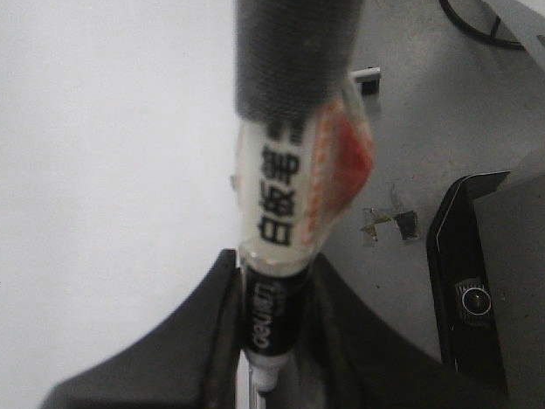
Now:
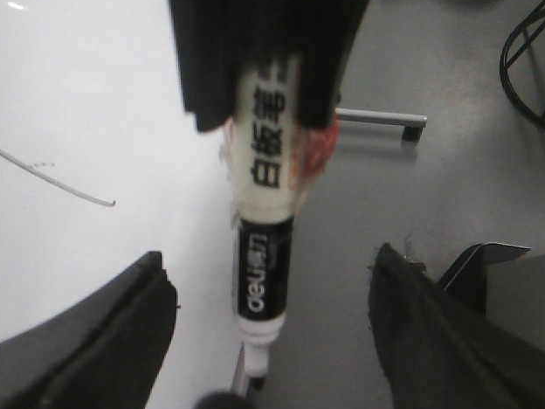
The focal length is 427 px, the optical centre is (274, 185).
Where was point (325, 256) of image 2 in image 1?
hidden
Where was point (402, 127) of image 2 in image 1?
[359, 84]
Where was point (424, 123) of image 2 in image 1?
[379, 75]
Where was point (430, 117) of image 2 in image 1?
[383, 65]
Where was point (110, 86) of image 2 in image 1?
[38, 174]
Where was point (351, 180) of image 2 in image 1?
hidden
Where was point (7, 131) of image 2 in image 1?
out of view
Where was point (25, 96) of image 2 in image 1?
out of view
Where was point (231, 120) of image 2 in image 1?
moved
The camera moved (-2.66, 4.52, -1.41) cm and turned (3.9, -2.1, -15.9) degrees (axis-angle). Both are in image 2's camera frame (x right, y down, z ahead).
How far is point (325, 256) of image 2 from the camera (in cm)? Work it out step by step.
Same point in image 1: hidden, so can't triangulate
Depth ≈ 117.1 cm
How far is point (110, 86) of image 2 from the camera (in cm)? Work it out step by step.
Same point in image 1: (38, 174)
Lens distortion: small
Corrected for the turn = (38, 174) rotated by (-3.9, 2.1, 15.9) degrees = (67, 142)
Shift in y = 142 − 86 = 56 px
Pixels from centre = 142 − 185 = -43 px
Depth = (focal length × move down − pixels from centre × move ahead) ÷ shift = (427 × 4.52 − (-43) × (-1.41)) ÷ 56 = (1930.04 − 60.63) ÷ 56 = 1869.41 ÷ 56 = 33.4 cm
